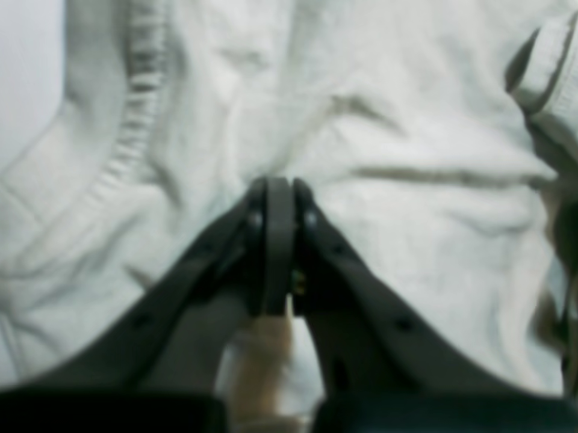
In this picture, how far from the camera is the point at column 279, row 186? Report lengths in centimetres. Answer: about 10.8 centimetres
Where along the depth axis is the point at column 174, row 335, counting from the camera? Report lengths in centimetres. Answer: about 6.0 centimetres
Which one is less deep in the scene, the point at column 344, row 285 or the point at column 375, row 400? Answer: the point at column 375, row 400
